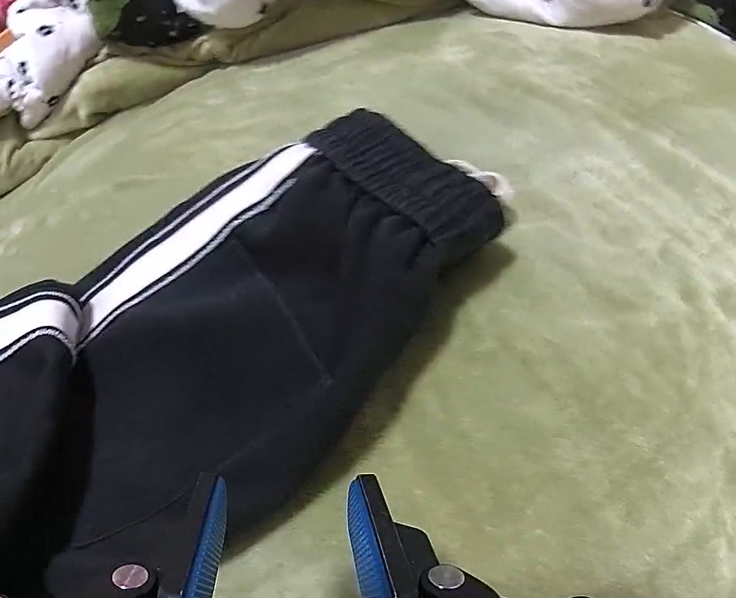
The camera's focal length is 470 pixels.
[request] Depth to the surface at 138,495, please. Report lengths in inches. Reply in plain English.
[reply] About 8.4 inches from the camera.
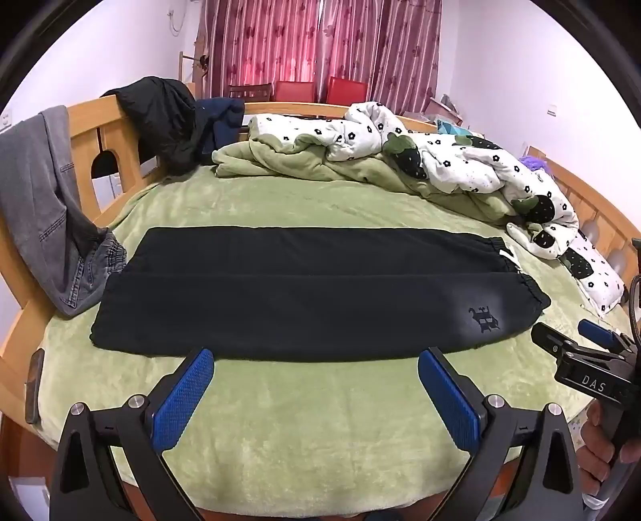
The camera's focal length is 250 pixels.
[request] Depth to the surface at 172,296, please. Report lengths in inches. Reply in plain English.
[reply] About 13.9 inches from the camera.
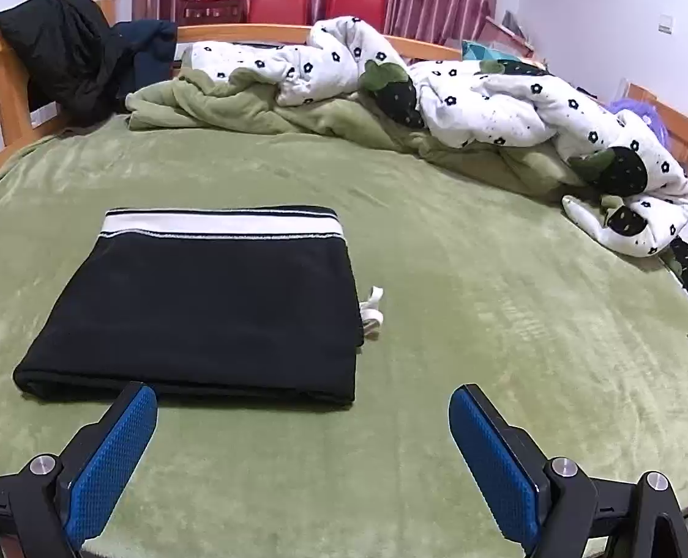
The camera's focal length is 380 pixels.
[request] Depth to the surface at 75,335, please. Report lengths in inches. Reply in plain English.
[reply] About 11.3 inches from the camera.
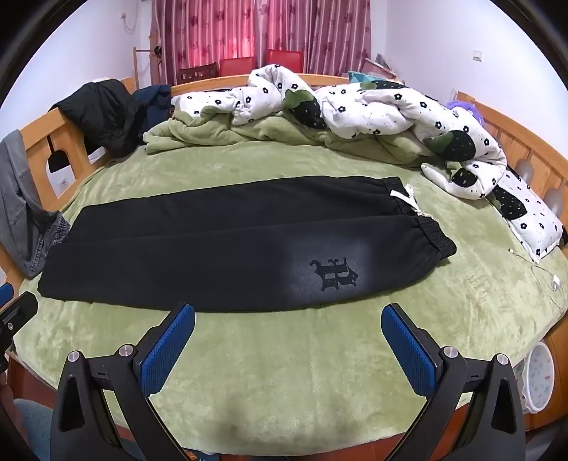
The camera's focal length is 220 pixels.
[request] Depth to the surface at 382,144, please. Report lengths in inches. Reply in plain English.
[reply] About 26.6 inches from the camera.
